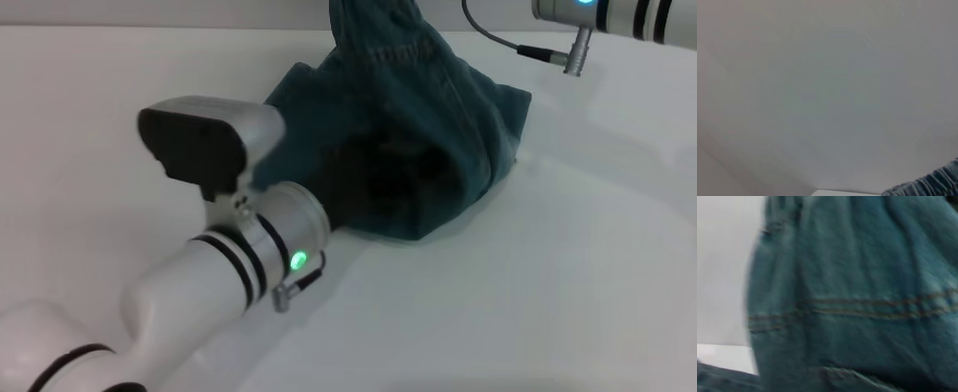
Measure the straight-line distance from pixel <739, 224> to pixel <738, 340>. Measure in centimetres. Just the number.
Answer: 13.6
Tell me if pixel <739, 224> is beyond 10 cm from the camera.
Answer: Yes.
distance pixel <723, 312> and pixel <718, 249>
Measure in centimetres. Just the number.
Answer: 7.1
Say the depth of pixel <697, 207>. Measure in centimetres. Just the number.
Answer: 31.8
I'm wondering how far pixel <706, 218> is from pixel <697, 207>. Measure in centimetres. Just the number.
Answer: 1.2
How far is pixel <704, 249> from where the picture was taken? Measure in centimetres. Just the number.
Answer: 33.9
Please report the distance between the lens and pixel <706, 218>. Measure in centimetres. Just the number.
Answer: 32.6
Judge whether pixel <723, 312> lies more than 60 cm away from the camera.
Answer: No.
